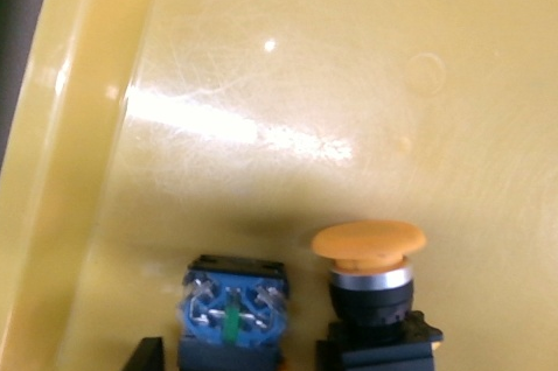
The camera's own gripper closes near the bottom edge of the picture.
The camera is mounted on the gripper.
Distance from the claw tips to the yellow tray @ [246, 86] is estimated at 10 centimetres.
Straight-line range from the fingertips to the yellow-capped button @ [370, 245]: 6 centimetres.
